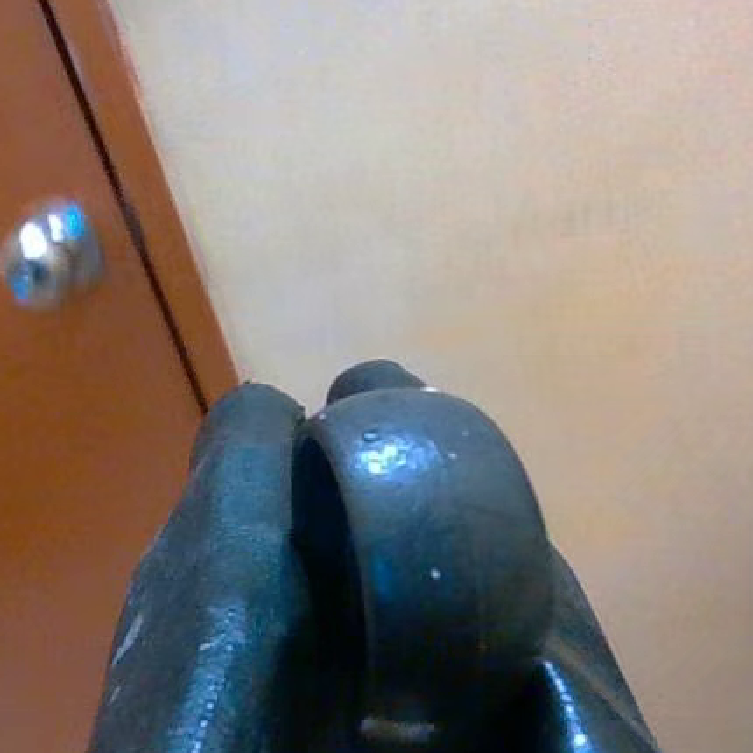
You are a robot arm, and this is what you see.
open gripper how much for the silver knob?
Roughly 8.0 centimetres.
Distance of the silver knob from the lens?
Its depth is about 55.7 centimetres.
